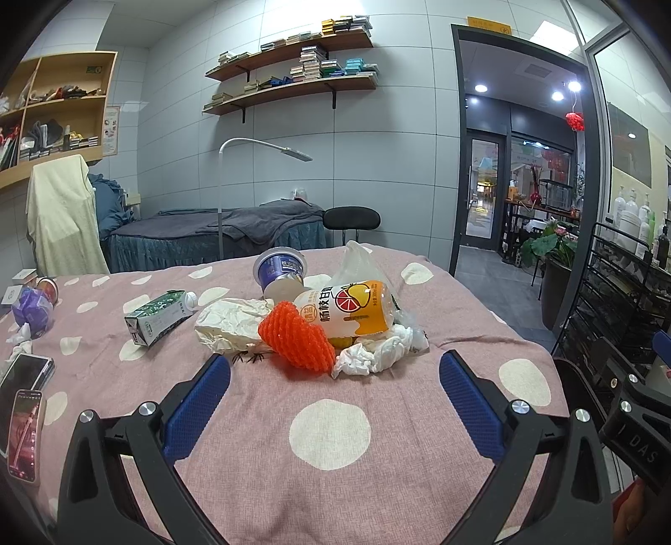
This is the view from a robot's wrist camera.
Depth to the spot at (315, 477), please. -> Approximately 14.1 cm.
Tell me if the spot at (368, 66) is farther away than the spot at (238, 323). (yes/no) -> Yes.
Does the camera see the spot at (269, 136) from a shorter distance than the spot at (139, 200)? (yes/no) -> Yes.
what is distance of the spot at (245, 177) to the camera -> Approximately 164.5 cm.
